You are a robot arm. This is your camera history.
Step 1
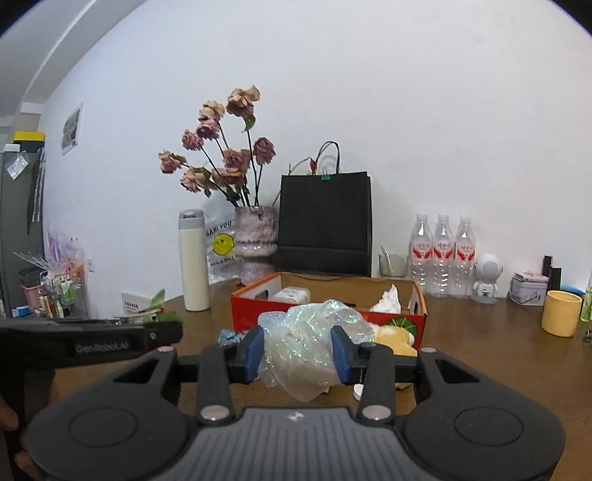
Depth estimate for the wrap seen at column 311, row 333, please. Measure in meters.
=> 0.143
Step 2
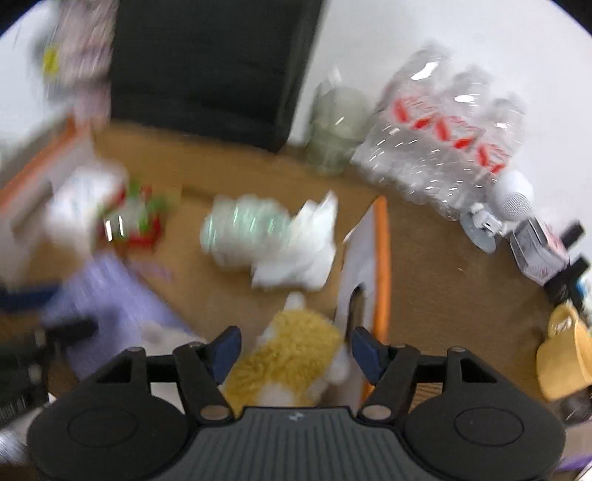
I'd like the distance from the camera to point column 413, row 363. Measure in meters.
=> 0.081
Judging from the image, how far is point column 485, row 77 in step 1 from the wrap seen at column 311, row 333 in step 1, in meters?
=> 0.926
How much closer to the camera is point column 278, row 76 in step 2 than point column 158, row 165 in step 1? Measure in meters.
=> 0.813
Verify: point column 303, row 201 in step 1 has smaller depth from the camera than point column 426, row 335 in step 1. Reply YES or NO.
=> NO
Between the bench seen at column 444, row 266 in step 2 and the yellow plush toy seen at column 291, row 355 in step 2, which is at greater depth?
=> bench
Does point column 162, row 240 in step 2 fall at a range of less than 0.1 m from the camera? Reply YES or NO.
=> NO
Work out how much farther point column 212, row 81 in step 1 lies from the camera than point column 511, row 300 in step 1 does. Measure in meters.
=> 0.260
